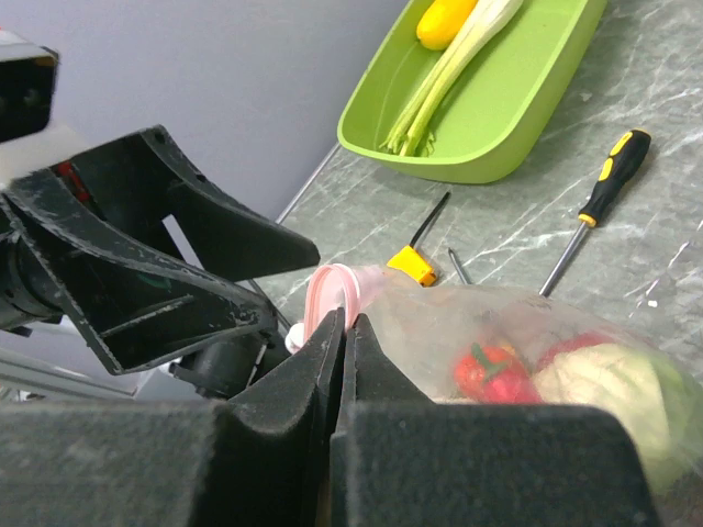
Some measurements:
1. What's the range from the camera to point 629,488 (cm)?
Point 629,488 sits about 2.9 cm away.
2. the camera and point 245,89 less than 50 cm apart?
no
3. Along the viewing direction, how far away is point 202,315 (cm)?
It's roughly 22.2 cm from the lens.
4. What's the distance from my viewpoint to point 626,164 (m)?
The camera is 0.436 m from point 626,164.
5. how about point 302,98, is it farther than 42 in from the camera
no
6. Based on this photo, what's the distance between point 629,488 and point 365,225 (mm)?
It's about 626 mm.
